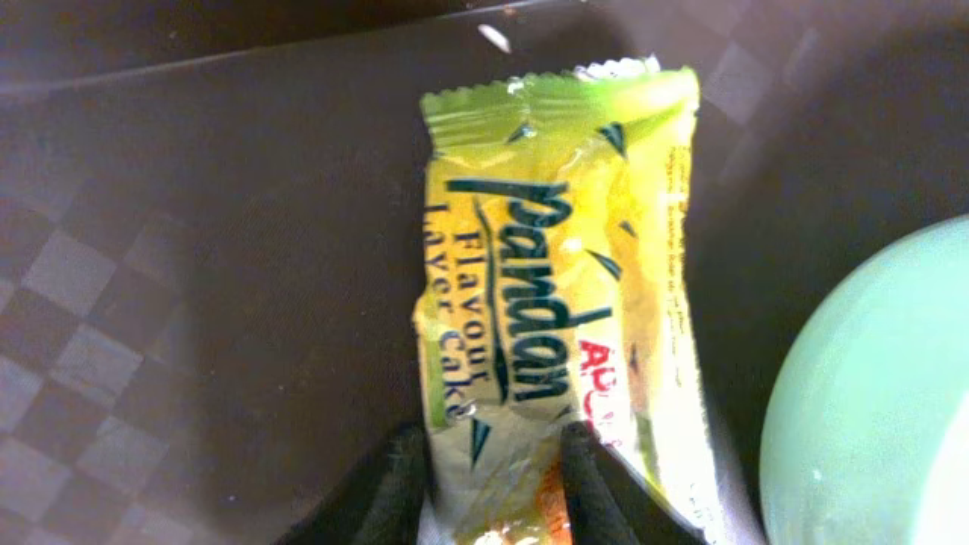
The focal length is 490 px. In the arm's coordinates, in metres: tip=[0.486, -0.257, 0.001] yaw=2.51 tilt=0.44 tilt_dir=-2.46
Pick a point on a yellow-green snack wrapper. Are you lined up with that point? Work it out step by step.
Yellow-green snack wrapper: pixel (553, 312)
Where the gripper would land: (482, 446)
Error right in the image ≈ 0.010 m
Error up in the image ≈ 0.027 m
Image right, in the arm's axes = (cos(yaw), sin(yaw)) = (cos(2.51), sin(2.51)) = (-0.807, 0.590)
Image up, in the arm's axes = (-sin(yaw), cos(yaw)) = (-0.590, -0.807)
Move = error right × image right + error up × image up = 0.010 × (-0.807, 0.590) + 0.027 × (-0.590, -0.807) = (-0.024, -0.016) m
Target = tip + move = (0.486, -0.257) + (-0.024, -0.016) = (0.462, -0.273) m
Length of the move = √((-0.024)² + (-0.016)²) = 0.029 m
Lined up (within 0.02 m)? 0.029 ≥ 0.02, so no
